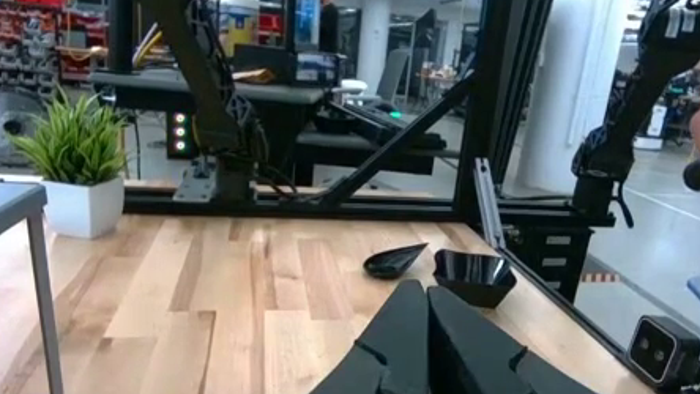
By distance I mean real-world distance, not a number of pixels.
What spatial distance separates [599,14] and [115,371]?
4.251 meters

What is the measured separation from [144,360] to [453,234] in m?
0.485

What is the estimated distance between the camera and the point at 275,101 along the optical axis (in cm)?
108.4

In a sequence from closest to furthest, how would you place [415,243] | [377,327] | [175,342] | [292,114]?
[377,327]
[175,342]
[415,243]
[292,114]

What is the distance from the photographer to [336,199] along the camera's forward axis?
79.2 cm

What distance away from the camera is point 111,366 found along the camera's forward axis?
400 millimetres

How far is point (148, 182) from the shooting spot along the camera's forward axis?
813 mm

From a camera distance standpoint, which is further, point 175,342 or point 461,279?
point 461,279

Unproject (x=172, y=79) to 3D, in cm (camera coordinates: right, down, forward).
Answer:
(-35.9, -23.8, 107.5)

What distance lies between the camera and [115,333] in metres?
0.444

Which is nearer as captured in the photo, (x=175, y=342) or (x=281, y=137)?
(x=175, y=342)

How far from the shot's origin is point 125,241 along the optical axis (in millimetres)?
633

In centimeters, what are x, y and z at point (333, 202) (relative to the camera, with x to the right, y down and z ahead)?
(-2.4, 0.9, 78.9)

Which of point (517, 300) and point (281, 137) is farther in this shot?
point (281, 137)

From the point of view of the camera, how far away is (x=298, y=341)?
1.490 feet

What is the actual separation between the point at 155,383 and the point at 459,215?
1.825ft

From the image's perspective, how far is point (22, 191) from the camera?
296 millimetres

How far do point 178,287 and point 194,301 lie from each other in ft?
0.111

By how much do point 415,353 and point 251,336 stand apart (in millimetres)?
410

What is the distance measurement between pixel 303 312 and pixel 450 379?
440 millimetres

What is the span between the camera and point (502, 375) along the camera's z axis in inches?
2.55

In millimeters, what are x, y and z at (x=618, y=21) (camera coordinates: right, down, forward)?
(2039, -1332, 3770)

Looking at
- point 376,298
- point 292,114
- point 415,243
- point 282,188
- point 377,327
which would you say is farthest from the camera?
point 292,114
